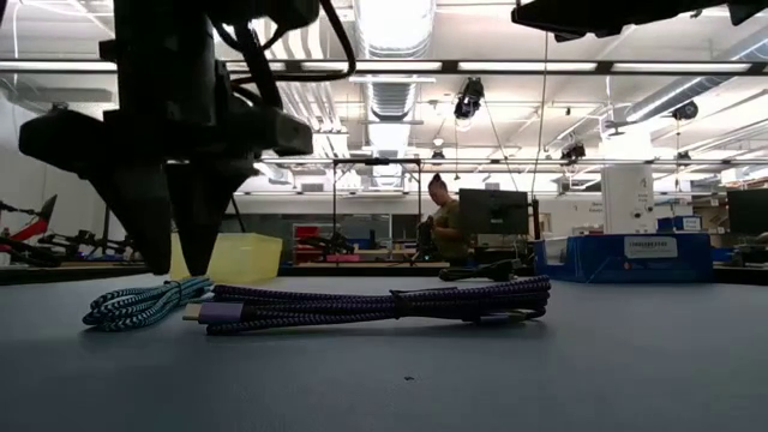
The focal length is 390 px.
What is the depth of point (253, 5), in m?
0.22
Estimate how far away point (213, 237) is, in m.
0.26
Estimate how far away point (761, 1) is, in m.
0.34
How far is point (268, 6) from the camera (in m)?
0.22
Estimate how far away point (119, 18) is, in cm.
23.1
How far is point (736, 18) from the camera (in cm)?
36.7
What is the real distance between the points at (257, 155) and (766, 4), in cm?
45.6
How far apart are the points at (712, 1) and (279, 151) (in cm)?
41.0
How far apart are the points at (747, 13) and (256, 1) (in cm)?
42.9
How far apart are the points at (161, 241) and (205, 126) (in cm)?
8.4
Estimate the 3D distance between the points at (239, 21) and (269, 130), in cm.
8.8
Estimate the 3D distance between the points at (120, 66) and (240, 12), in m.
0.08
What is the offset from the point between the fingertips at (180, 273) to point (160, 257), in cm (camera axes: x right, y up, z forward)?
-1.3, 1.0, -0.1
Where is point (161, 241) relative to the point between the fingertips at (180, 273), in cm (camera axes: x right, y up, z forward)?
-1.4, 2.1, 0.2
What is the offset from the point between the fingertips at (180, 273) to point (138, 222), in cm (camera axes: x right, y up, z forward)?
-2.0, 3.4, -1.2
